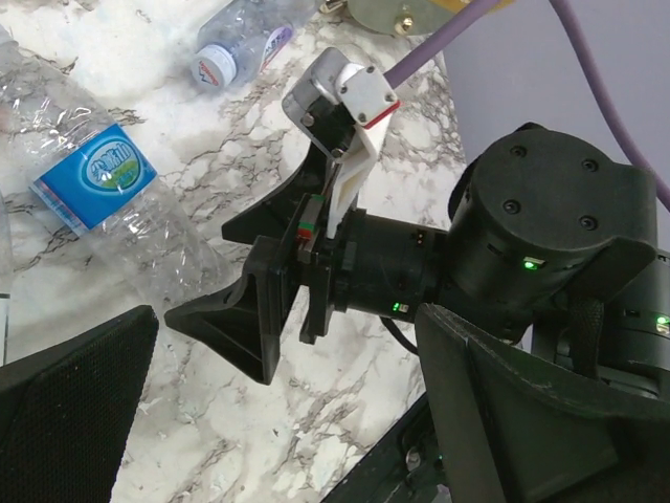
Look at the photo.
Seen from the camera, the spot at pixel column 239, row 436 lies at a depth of 0.373 m.
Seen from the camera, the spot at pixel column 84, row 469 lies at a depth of 0.097 m.
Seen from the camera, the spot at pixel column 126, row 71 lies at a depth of 0.327 m.
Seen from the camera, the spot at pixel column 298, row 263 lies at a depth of 0.234 m.
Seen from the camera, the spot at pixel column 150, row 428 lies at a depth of 0.315 m.
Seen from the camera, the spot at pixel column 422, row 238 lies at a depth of 0.249 m.
